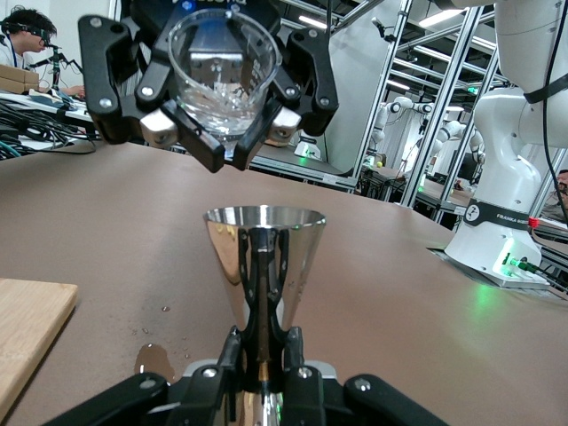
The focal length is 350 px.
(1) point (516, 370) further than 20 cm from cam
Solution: Yes
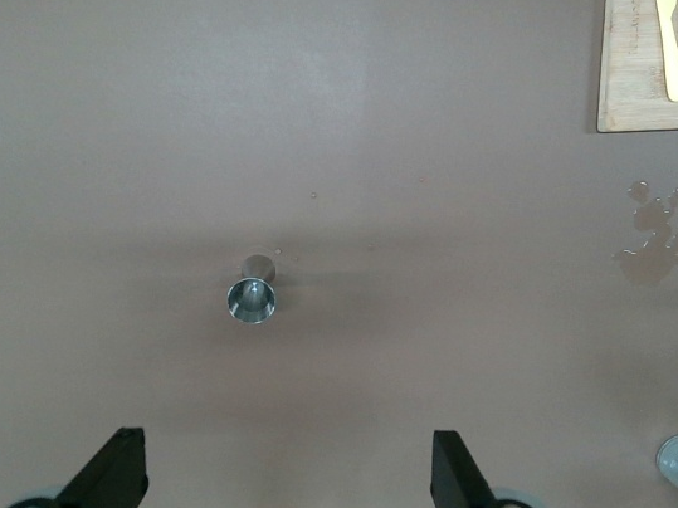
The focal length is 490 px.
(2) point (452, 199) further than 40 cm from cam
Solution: Yes
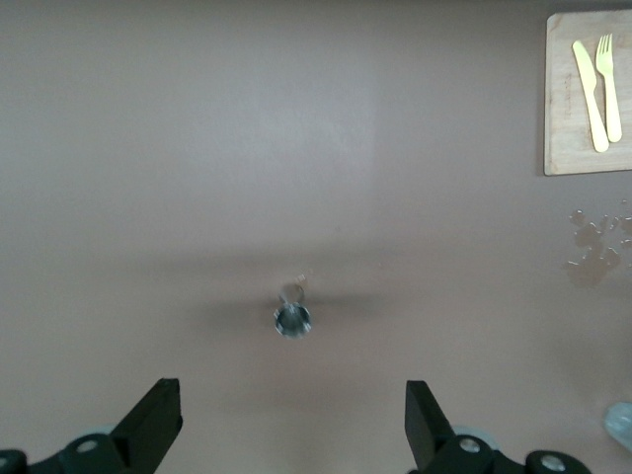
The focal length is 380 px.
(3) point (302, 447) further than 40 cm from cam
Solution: Yes
